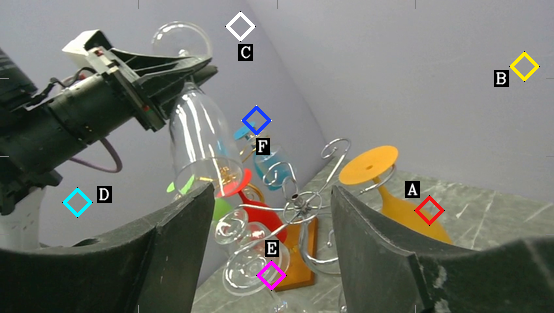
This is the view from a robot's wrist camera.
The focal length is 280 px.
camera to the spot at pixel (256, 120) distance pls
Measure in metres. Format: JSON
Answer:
{"estimate_m": 0.926}
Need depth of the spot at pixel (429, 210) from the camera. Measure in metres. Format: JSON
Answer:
{"estimate_m": 0.657}
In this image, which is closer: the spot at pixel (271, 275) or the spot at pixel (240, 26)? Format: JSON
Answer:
{"estimate": "spot at pixel (271, 275)"}
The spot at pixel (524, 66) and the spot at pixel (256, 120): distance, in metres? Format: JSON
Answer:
{"estimate_m": 0.673}
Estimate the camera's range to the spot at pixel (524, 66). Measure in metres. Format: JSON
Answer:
{"estimate_m": 0.429}
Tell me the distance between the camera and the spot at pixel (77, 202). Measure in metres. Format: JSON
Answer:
{"estimate_m": 0.707}
